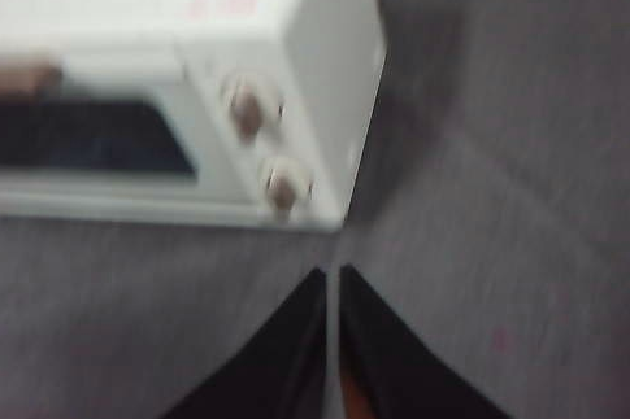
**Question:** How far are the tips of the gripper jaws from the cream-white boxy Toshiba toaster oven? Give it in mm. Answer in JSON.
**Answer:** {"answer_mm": 241}

